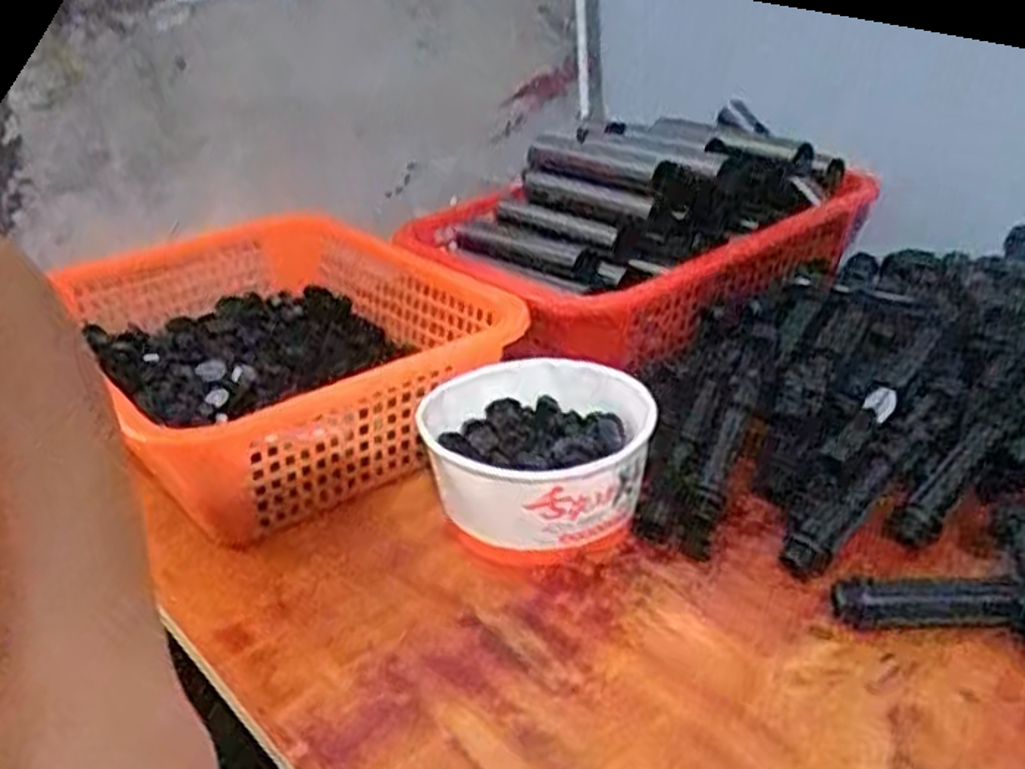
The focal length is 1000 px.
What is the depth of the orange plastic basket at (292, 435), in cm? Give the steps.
Edge pixels: (139, 460), (519, 299)
True span ≈ 29.1 cm
Apparent span = √((519 - 139)² + (460 - 299)²) = 413 px
Depth = focal length × true span / apparent span = 1000 × 29.1 / 413 = 70.5 cm
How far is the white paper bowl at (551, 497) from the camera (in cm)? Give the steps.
Edge pixels: (414, 423), (656, 423)
True span ≈ 13.8 cm
Apparent span = 656 - 414 = 242 px
Depth = focal length × true span / apparent span = 1000 × 13.8 / 242 = 57.0 cm
